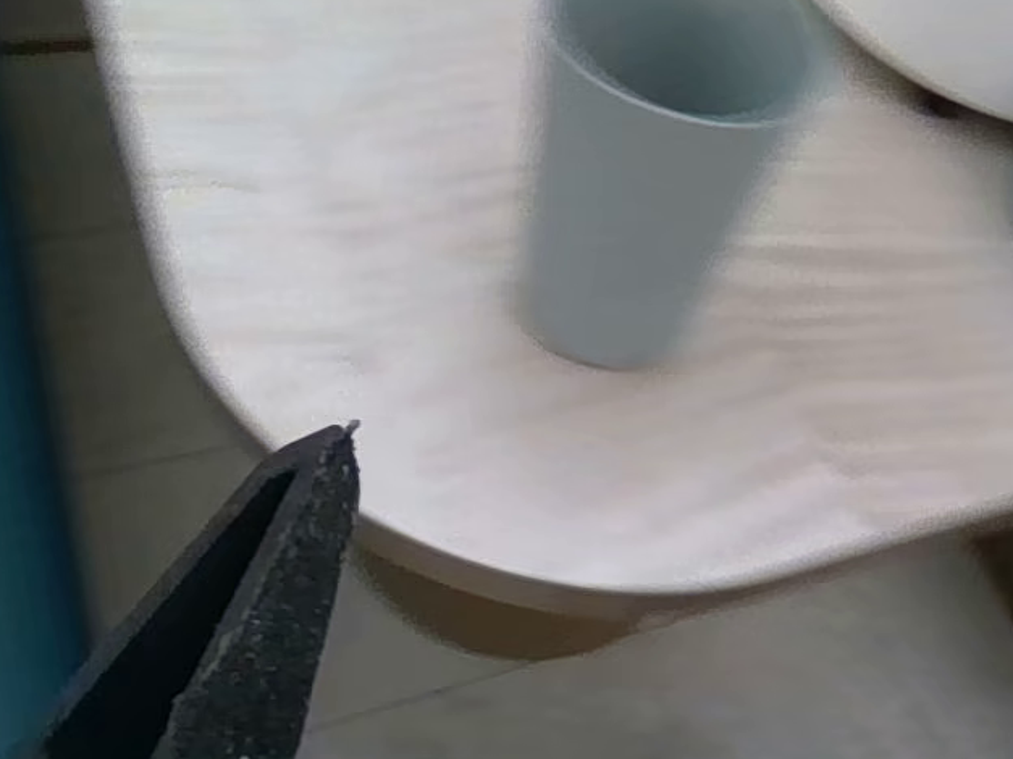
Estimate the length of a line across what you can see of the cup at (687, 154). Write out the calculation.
Real size ≈ 6.3 cm
Opposite edges: (539, 142), (771, 161)
Apparent size = √((771 − 539)² + (161 − 142)²) = 233 px
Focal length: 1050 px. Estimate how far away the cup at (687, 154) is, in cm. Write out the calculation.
Depth = focal length × real size / apparent size = 1050 × 6.3 / 233 = 28.4 cm
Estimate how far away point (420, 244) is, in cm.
36.2
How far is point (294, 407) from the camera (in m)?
0.32
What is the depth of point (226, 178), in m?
0.36
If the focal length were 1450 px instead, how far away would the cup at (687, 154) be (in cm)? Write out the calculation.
Depth = focal length × real size / apparent size = 1450 × 6.3 / 233 = 39.2 cm
